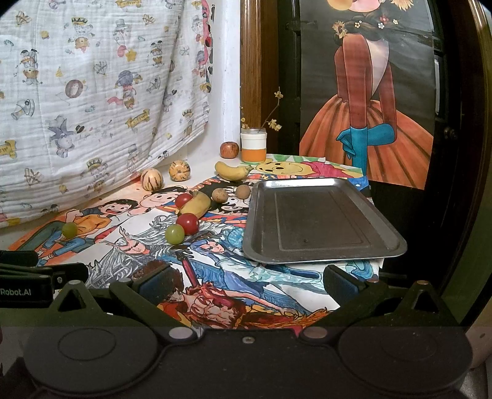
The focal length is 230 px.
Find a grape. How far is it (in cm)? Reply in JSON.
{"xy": [174, 234], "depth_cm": 27.4}
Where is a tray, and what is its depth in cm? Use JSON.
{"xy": [323, 221], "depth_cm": 33.6}
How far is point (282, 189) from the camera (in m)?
0.471
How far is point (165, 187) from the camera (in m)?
0.499
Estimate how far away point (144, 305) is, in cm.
6.7
